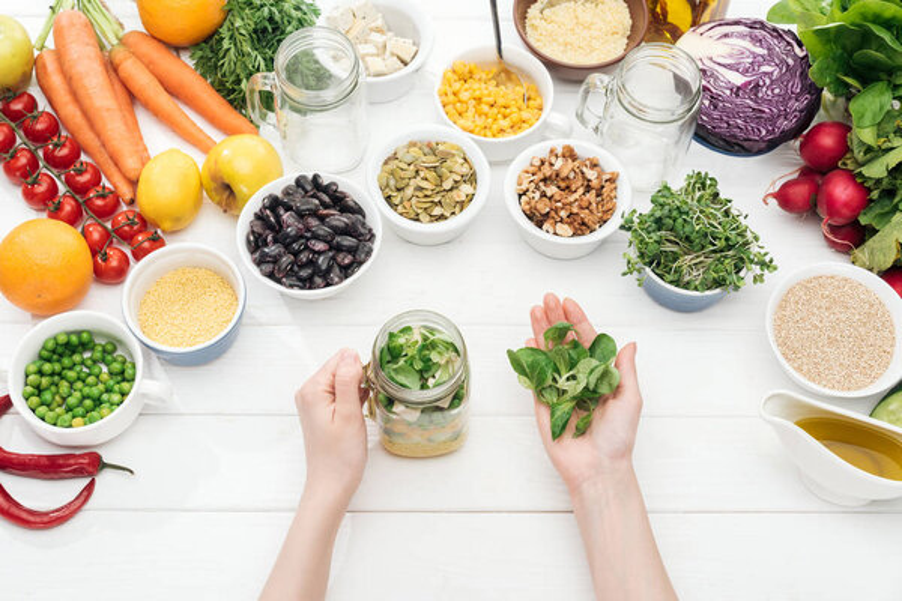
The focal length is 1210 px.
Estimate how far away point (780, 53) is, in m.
1.082
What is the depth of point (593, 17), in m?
1.140
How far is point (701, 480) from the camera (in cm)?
98.7
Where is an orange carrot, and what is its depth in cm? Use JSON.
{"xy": [95, 89], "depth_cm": 110.0}
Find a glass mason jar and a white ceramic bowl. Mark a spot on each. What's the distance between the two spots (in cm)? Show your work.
Glass mason jar: at (645, 110), depth ≈ 104.8 cm
White ceramic bowl: at (277, 190), depth ≈ 104.1 cm
Gap across the image ≈ 32.6 cm
Depth gap = 104.8 − 104.1 = 0.7 cm
Distance = √(gap across the image² + depth gap²) = √(32.6² + 0.7²) = 32.6 cm
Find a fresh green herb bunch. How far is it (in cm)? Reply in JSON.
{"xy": [695, 239], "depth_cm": 99.9}
